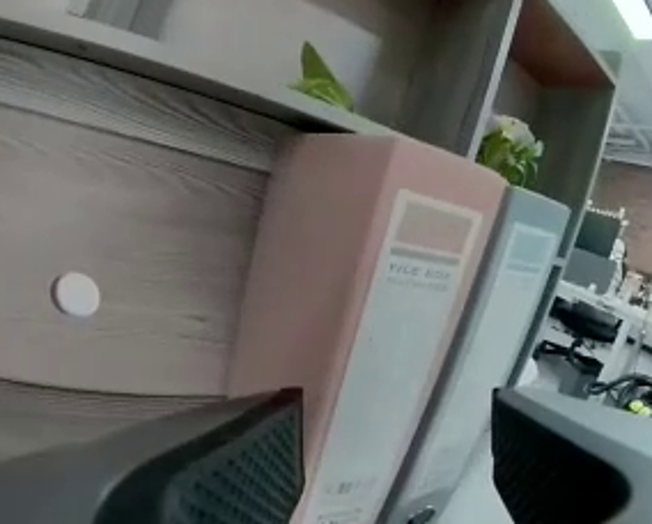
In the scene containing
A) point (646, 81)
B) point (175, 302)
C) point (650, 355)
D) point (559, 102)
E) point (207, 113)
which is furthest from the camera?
point (650, 355)

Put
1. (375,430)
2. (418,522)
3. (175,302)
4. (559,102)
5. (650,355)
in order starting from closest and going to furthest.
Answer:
(375,430) → (418,522) → (175,302) → (559,102) → (650,355)

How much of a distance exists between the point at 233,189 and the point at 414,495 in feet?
1.01

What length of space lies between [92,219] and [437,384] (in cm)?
32.7

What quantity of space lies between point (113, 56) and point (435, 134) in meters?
0.28

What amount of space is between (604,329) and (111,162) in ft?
10.14

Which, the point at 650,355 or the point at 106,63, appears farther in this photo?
the point at 650,355

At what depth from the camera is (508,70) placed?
1.358 feet

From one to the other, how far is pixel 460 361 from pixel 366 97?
30.4 cm

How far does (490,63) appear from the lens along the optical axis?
0.863 ft

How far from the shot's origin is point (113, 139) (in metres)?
0.29

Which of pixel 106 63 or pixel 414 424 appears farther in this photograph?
pixel 106 63

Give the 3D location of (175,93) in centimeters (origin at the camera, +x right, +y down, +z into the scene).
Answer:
(-13.6, -14.3, 27.9)

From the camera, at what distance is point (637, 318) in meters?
1.58

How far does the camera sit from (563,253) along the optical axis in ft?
1.36

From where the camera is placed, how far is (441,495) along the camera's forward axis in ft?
0.74

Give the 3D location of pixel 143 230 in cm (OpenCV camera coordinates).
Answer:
(-17.9, -2.8, 33.0)

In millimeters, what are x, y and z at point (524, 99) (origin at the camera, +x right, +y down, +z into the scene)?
(305, -255, 447)

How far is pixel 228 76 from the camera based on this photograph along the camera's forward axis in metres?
0.19

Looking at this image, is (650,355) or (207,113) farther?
(650,355)

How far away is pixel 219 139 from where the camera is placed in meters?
0.31

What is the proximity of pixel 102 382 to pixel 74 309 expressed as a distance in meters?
0.09

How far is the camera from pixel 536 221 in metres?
0.16
